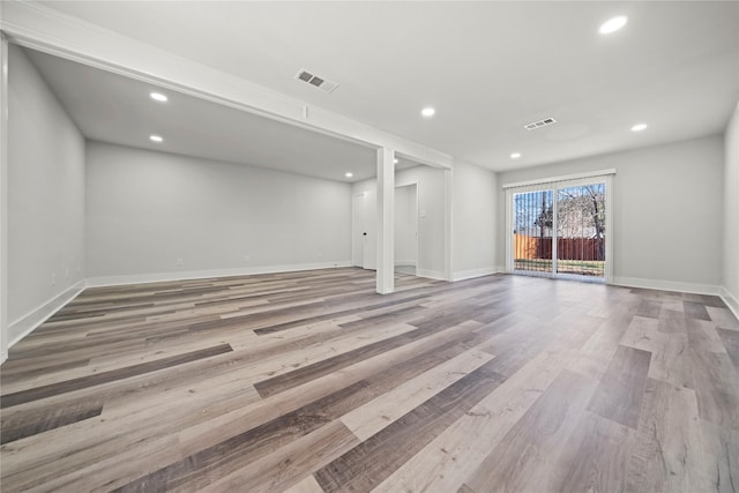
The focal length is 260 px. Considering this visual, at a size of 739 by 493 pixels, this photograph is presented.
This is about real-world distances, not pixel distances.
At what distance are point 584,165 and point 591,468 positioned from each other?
6433mm

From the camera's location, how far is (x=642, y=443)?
3.98ft

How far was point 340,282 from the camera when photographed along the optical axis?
539cm

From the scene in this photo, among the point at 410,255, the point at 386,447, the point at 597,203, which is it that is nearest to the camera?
the point at 386,447

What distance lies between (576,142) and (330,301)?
17.0ft

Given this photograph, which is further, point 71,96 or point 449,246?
point 449,246

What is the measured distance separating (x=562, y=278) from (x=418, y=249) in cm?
327

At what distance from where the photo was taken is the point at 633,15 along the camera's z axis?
6.70 feet

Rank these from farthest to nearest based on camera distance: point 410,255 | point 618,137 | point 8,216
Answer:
point 410,255, point 618,137, point 8,216

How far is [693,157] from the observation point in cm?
446

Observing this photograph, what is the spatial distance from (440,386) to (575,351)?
1372 millimetres

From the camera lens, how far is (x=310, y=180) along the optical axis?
7.41 m

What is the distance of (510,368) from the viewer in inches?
74.2

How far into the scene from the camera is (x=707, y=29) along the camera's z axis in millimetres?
2158

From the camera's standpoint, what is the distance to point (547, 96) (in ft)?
10.6

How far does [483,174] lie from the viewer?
6602 mm

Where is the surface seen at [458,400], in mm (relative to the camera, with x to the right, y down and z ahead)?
(529, 908, 1525)

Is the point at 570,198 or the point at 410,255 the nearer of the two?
the point at 570,198

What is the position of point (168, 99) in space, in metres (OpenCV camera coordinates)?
(-2.56, -1.86, 3.28)

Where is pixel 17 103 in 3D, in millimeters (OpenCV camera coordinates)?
(-3237, -1318, 2375)

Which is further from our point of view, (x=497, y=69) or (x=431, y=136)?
(x=431, y=136)

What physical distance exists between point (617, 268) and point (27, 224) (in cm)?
881

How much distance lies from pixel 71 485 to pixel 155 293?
3.95 metres
